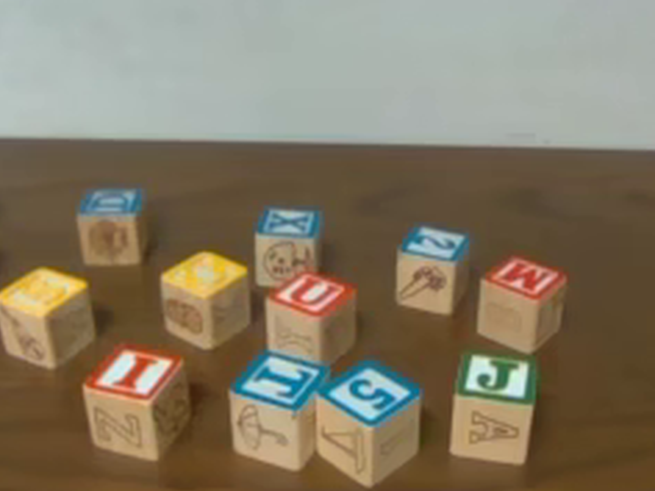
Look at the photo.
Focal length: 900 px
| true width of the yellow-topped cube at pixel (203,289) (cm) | 4 |
